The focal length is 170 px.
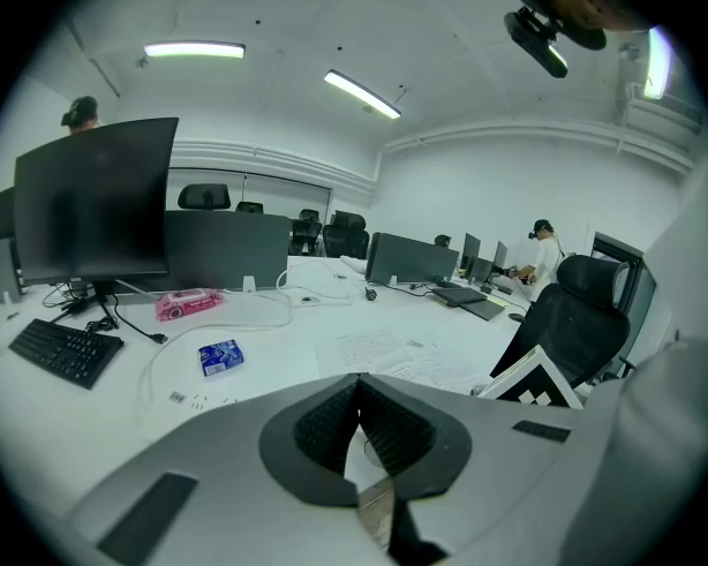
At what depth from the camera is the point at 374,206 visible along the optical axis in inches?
151.01

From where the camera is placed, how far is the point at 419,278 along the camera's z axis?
39.15 inches

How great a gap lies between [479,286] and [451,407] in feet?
5.599

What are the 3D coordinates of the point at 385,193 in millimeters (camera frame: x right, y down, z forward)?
(679, -1959, 3521)

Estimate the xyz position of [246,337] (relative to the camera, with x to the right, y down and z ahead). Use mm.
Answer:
(-231, 114, 329)

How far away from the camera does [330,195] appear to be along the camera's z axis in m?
3.673

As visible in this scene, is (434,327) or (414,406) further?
(434,327)

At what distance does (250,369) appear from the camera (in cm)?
25.5

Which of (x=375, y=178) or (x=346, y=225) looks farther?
(x=375, y=178)

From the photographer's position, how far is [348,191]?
3.720 metres

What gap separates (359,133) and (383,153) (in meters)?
0.713

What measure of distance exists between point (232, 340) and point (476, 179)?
316.4 cm

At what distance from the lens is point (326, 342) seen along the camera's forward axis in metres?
0.372

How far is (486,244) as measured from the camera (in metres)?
2.038

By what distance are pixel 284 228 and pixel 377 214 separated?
3.574m

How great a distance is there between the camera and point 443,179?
2.474 m

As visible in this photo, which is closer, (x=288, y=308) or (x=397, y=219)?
(x=288, y=308)
